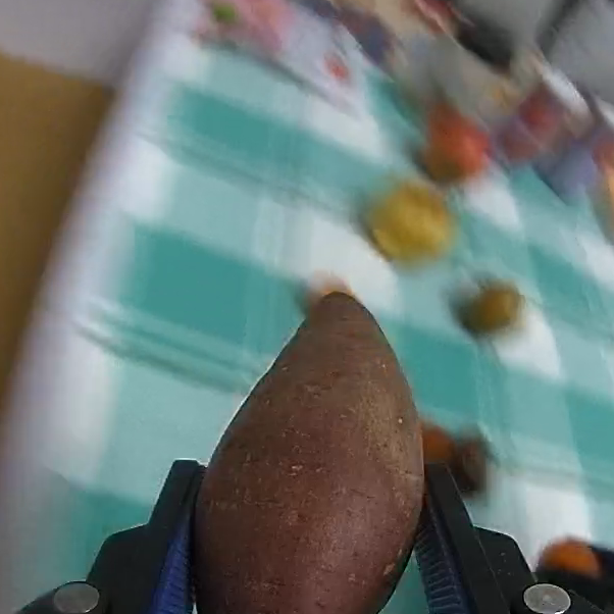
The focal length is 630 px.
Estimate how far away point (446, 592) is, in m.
0.092
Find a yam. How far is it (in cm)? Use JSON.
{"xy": [310, 510], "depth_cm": 9.5}
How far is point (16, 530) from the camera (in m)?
0.167
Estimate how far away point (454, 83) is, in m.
0.601
